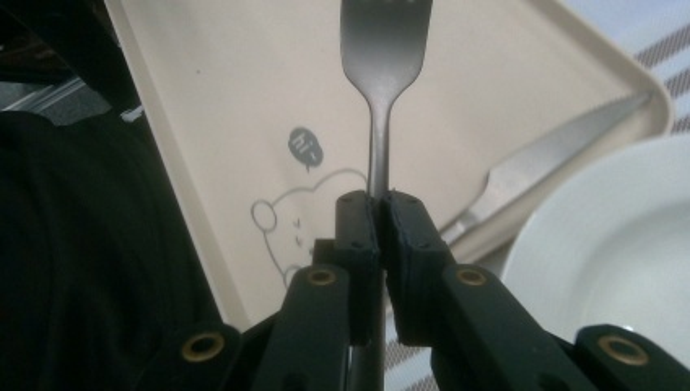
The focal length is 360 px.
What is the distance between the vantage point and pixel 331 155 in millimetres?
227

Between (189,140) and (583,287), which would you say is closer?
(583,287)

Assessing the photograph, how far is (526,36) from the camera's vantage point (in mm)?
227

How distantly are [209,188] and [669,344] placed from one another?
0.26 meters

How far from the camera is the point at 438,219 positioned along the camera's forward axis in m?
0.20

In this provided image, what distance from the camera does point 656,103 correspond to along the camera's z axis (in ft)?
0.62

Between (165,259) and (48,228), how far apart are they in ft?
0.28

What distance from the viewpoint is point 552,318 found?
152 millimetres

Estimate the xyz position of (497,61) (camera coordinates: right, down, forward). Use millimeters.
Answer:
(98, -86, 226)

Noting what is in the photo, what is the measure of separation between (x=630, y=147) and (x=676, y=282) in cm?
6.7

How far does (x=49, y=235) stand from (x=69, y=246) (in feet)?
0.06

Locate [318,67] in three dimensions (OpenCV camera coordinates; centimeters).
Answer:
(-1.9, -9.1, 25.1)

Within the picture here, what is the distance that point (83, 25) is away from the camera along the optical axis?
16.13 inches

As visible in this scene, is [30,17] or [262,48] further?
[30,17]

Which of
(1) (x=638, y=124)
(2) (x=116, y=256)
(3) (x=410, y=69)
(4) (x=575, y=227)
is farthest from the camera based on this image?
(2) (x=116, y=256)

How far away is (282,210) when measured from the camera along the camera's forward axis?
0.22m

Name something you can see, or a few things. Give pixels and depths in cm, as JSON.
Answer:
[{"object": "fork", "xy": [386, 56], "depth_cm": 9.4}, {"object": "beige tray", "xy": [246, 106], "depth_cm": 25.2}, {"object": "knife", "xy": [560, 147], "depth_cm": 19.9}]

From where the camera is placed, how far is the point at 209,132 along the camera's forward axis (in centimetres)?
25.0
